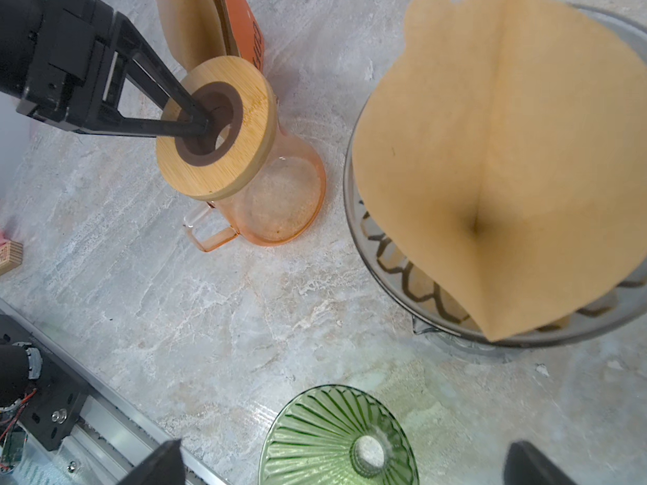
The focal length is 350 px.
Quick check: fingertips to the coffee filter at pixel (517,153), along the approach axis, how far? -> Still 83 mm.
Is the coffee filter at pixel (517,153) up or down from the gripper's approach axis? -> Go up.
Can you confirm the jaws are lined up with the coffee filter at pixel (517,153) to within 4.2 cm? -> No
